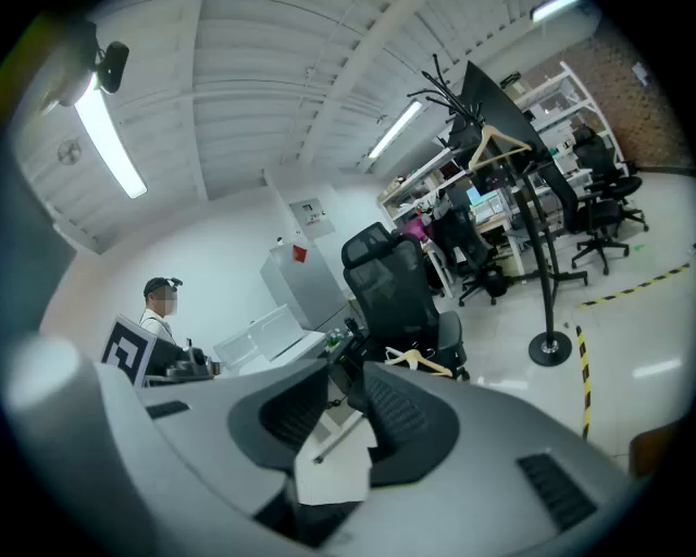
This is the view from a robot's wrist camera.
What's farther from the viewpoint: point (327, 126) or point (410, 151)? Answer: point (410, 151)
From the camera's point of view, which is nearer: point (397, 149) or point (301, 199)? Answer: point (301, 199)
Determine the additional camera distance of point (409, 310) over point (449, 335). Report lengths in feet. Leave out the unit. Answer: 1.2
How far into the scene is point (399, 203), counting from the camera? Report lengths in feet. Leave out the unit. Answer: 10.4
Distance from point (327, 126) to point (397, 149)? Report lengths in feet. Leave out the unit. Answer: 6.2
